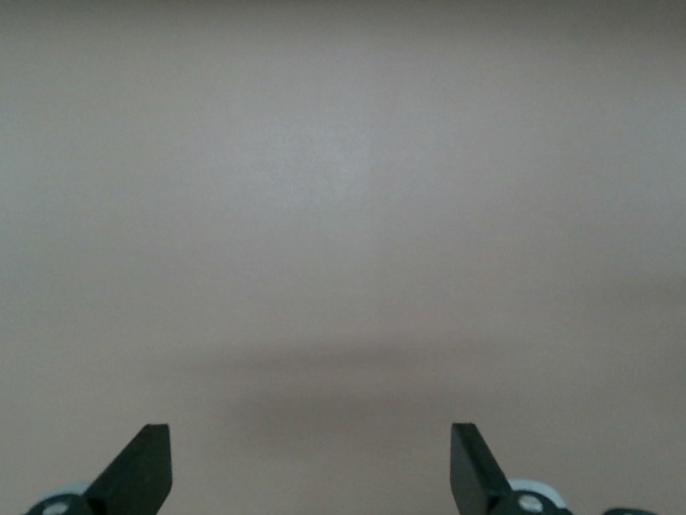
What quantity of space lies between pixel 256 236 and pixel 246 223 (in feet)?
0.072

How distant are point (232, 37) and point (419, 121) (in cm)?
26.4

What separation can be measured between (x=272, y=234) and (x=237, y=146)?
0.402 feet

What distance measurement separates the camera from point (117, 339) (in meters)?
0.639

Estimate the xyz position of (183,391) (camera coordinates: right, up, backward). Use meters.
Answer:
(-0.216, -0.181, -0.645)

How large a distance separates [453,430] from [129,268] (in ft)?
1.902

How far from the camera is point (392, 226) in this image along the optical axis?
63.2 centimetres

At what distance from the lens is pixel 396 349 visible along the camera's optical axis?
0.646 meters

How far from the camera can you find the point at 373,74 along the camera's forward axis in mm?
613

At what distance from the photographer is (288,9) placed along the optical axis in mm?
604

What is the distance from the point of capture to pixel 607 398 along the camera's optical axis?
0.654 meters

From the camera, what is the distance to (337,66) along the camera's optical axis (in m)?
0.612

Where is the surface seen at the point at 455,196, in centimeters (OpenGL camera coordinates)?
(14.8, 8.1, -62.9)

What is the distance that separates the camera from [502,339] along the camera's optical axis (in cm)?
64.6

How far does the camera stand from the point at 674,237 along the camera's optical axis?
0.638 metres

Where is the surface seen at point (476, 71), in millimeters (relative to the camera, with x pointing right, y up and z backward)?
(173, 242, -614)

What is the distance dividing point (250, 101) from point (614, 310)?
562 mm

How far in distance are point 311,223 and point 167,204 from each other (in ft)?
0.626
